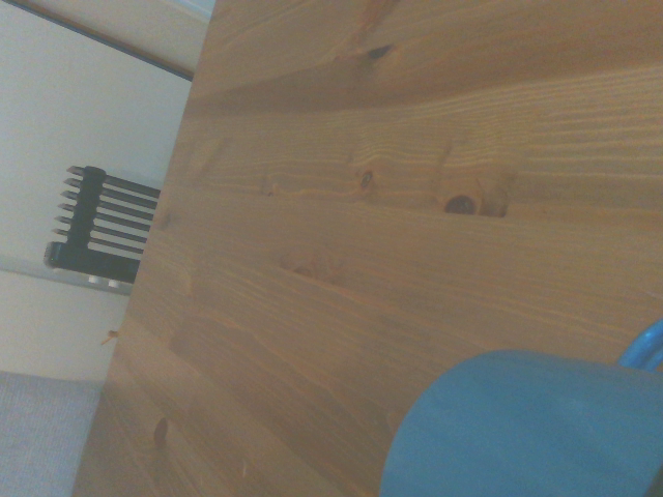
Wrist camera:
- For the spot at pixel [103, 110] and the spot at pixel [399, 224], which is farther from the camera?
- the spot at pixel [103, 110]
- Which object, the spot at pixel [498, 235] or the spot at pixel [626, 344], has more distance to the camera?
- the spot at pixel [498, 235]
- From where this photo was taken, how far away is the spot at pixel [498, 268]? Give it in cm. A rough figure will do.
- 25 centimetres
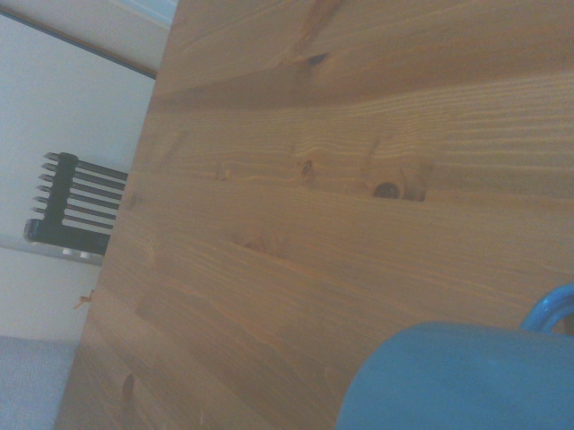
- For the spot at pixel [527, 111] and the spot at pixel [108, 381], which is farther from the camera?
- the spot at pixel [108, 381]
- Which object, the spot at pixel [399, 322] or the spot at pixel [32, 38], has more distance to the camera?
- the spot at pixel [32, 38]
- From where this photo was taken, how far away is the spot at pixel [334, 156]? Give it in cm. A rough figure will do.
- 32 centimetres
